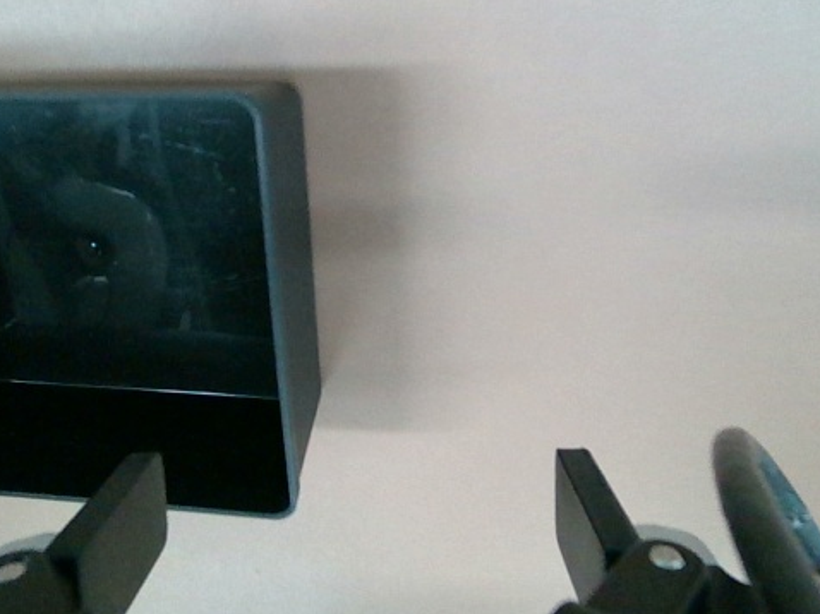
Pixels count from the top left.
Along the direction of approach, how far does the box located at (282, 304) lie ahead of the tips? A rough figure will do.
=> 17 cm.
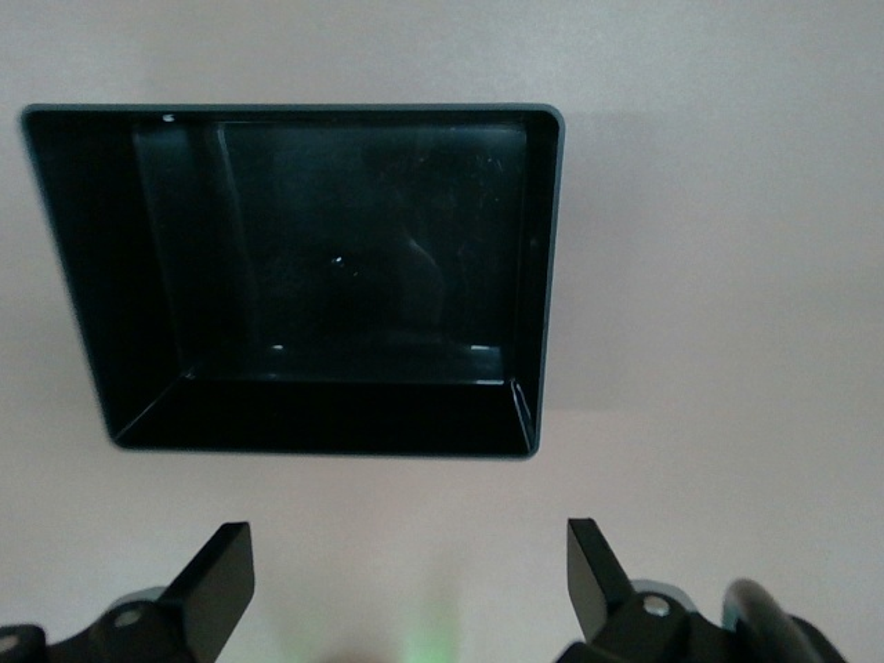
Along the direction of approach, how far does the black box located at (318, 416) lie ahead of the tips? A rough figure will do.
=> 28 cm.
